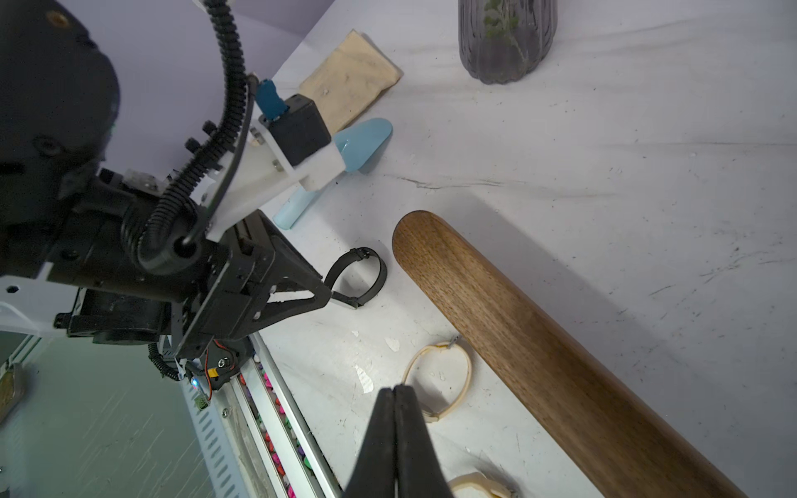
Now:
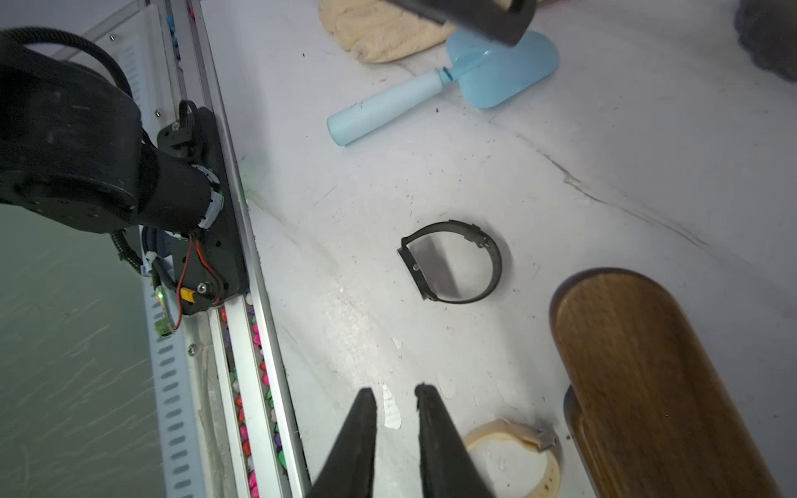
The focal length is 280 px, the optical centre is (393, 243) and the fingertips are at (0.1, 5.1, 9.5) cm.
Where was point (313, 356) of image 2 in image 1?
[306, 372]
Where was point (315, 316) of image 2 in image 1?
[300, 344]
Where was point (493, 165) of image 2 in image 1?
[376, 197]
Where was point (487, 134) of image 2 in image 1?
[368, 182]
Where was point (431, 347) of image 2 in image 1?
[375, 323]
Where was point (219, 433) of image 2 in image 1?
[258, 466]
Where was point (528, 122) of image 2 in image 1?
[387, 165]
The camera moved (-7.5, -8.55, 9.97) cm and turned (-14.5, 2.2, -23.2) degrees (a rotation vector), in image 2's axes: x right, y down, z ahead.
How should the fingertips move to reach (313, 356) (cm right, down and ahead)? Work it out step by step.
In image 1: (306, 372)
Lens distortion: small
Corrected for the turn = (306, 372) rotated by (14.5, -2.2, 23.2) degrees = (272, 253)
Shift in y = 253 − 356 = -103 px
Pixels from centre = 253 − 243 = 10 px
Depth = (focal length × move down − pixels from centre × move ahead) / shift = (280 × (-8.55) − 10 × 9.97) / (-103) = (-2394 − 99.7) / (-103) = -2493.7 / (-103) = 24.2 cm
Right of the camera ≈ -7.0 cm
Down from the camera ≈ 9.2 cm
Offset = (right, down, depth) − fingertips = (-7.0, 9.2, 24.2) − (0.1, 5.1, 9.5) = (-7.1, 4.1, 14.7) cm
Would the fingertips close on that exact spot? no
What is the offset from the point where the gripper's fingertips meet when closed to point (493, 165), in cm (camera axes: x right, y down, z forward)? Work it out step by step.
In image 1: (376, 197)
Lens distortion: small
Corrected for the turn = (376, 197) rotated by (14.5, -2.2, 23.2) degrees = (400, 116)
Shift in x = 400 − 493 = -93 px
Pixels from centre = 400 − 393 = 7 px
Depth = (focal length × move right − pixels from centre × move ahead) / shift = (280 × (-7.5) − 7 × 9.97) / (-93) = (-2100 − 69.79) / (-93) = -2169.79 / (-93) = 23.3 cm
Right of the camera ≈ 8.3 cm
Down from the camera ≈ -6.0 cm
Offset = (right, down, depth) − fingertips = (8.3, -6.0, 23.3) − (0.1, 5.1, 9.5) = (8.2, -11.1, 13.8) cm
Would the fingertips close on that exact spot? no
